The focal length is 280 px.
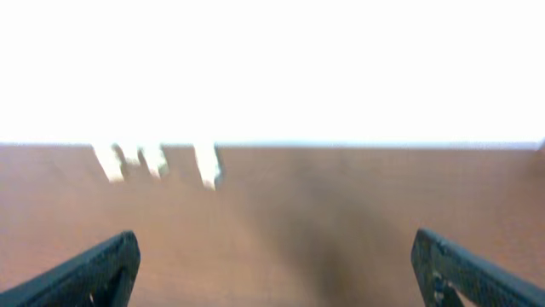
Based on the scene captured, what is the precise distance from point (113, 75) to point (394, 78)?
56.0cm

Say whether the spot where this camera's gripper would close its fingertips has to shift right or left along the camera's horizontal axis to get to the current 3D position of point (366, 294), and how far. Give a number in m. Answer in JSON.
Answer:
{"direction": "right", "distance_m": 0.133}

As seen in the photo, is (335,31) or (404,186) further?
(404,186)

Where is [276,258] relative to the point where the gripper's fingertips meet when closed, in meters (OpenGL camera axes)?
(0.010, -0.122, -0.314)

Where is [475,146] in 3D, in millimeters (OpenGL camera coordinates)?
(431, 13, -573)

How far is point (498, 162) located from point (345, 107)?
318 mm

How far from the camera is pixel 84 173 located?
51.0 cm

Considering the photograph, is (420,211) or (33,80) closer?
(420,211)

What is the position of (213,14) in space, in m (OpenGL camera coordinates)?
(-0.094, 0.229, -0.459)

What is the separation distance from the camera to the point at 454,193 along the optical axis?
1.614 ft

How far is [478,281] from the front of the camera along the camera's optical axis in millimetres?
66

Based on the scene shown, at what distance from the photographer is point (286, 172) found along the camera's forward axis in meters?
0.52

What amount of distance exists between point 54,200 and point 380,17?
0.63 metres

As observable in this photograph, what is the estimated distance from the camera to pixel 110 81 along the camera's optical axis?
1.876ft

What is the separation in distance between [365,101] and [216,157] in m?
0.33

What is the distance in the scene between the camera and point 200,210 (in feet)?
1.51

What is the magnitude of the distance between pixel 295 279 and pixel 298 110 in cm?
34.4

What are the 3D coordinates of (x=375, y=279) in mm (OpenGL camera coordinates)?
(149, -180, -389)

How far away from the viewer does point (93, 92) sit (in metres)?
0.59

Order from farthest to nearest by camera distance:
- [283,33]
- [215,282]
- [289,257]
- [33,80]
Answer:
[33,80], [283,33], [289,257], [215,282]

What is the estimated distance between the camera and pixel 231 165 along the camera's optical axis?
1.733 feet

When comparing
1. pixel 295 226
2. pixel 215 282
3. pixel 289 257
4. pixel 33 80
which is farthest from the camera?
pixel 33 80

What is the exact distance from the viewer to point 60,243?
1.371 ft

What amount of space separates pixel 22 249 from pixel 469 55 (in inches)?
31.29

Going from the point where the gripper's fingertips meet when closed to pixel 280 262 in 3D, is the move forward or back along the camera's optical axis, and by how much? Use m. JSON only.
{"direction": "forward", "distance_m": 0.310}

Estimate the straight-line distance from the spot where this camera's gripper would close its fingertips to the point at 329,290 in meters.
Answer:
0.33

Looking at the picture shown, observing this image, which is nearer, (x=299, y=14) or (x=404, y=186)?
(x=299, y=14)
